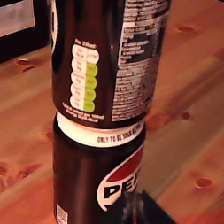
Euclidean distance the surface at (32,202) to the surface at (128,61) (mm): 184
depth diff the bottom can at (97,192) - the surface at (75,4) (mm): 78
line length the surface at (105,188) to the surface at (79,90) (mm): 81
